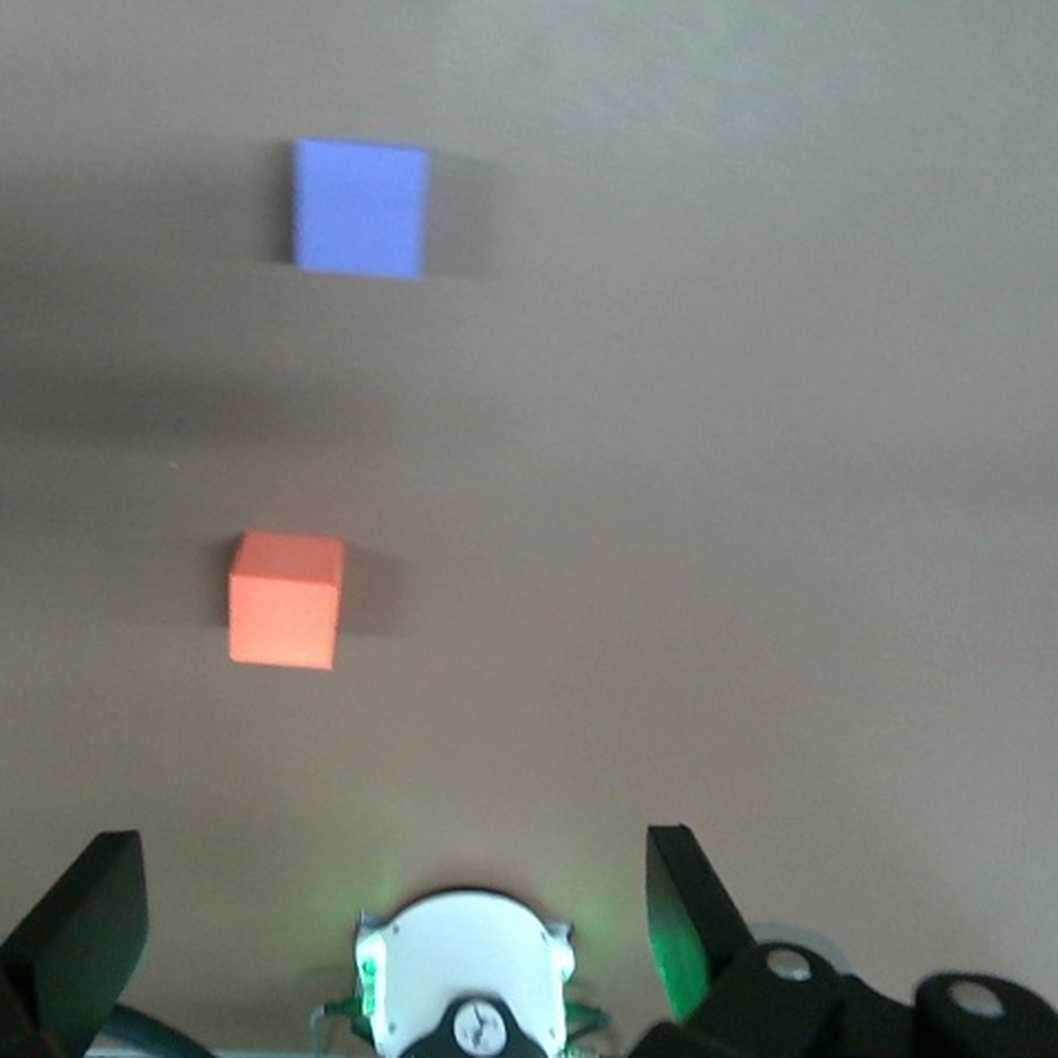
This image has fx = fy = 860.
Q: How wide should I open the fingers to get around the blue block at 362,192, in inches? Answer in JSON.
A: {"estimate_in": 2.4}
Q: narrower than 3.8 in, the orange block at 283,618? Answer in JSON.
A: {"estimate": true}
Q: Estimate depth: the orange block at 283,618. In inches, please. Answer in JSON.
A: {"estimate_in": 20.2}
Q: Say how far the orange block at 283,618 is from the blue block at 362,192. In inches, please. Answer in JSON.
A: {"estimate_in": 9.7}
